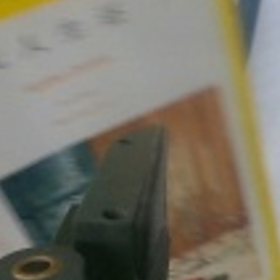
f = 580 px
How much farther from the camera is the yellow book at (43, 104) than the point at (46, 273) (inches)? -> 4.2 inches.
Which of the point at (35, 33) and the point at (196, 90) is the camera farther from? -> The point at (196, 90).
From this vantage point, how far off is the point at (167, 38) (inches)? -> 6.9 inches.
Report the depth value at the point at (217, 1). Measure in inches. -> 6.8 inches.
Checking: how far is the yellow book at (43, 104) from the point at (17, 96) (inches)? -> 0.3 inches.
